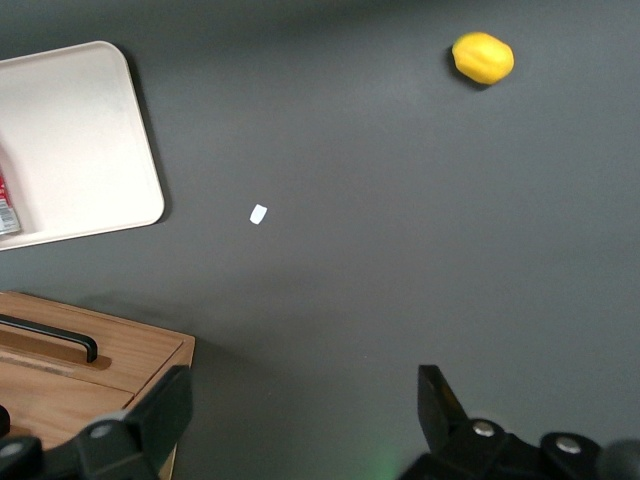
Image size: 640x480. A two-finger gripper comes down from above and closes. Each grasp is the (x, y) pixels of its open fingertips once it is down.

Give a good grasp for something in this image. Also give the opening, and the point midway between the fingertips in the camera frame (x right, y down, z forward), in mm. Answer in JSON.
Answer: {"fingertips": [[466, 86], [493, 33]], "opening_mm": 72, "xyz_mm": [204, -237, 503]}

